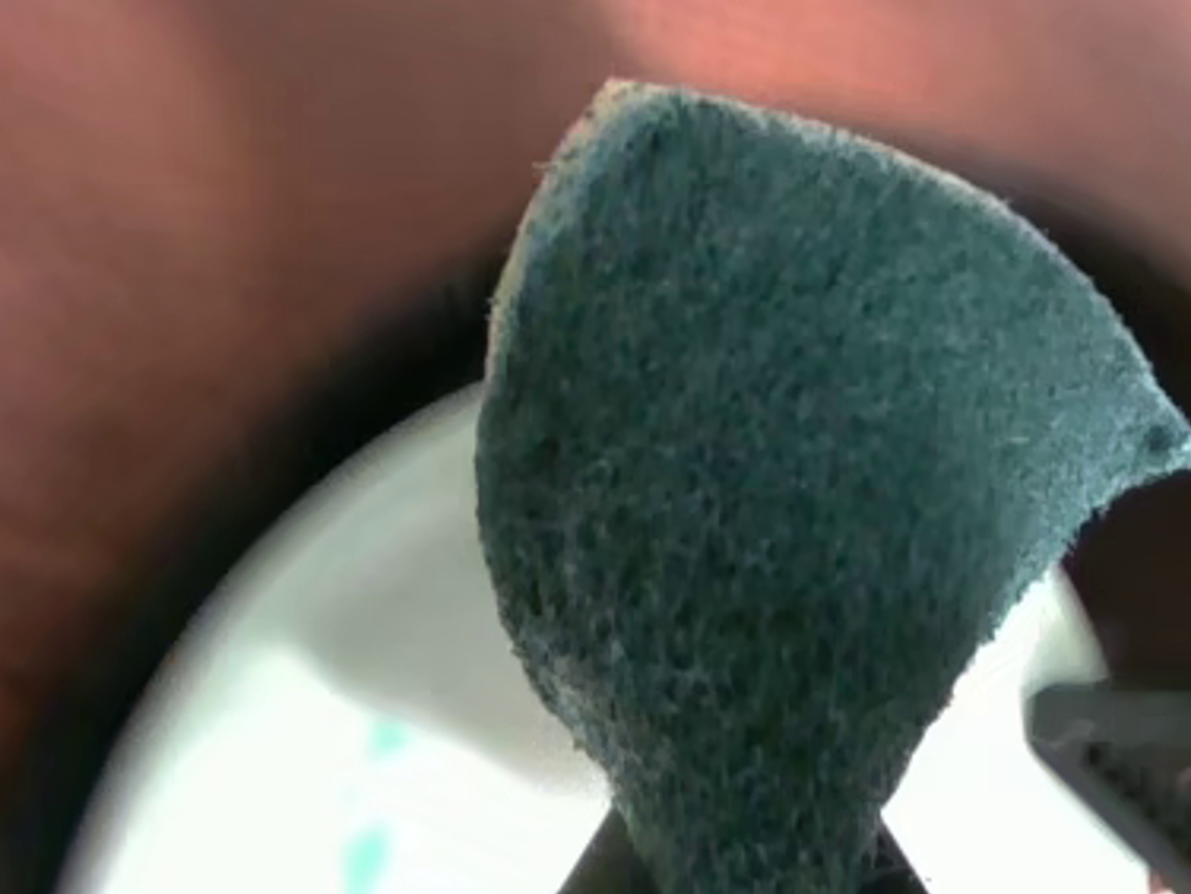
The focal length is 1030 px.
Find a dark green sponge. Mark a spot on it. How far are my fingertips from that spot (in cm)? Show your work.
Where the fingertips would meet: pixel (733, 816), depth ≈ 9.5 cm
Dark green sponge: pixel (821, 404), depth ≈ 7.2 cm
Forward = object depth − fingertip depth = 7.2 − 9.5 = -2.3 cm
Right of the fingertips ≈ 0.6 cm
Down from the fingertips ≈ -3.7 cm
Total distance = √(forward² + right² + down²) = √((-2.3)² + 0.6² + (-3.7)²) = 4.4 cm
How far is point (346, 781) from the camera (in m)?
0.151
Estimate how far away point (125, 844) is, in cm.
13.8
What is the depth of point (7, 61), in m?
0.149
